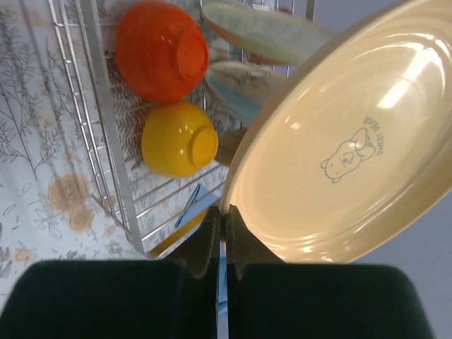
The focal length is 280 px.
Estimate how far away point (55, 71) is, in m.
0.266
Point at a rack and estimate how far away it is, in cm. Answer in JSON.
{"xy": [150, 220], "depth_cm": 43.4}
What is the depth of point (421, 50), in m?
0.140
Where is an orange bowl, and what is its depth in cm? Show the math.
Location: (162, 47)
Endpoints: (116, 51), (208, 51)
Size in pixels = 208 − 116 = 92 px
True size ≈ 9.8 cm
Distance from the camera = focal length × true size ÷ size in pixels = 280 × 9.8 ÷ 92 = 29.8 cm
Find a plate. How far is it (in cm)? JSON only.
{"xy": [342, 160], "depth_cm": 17.7}
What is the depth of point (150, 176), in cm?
40.8
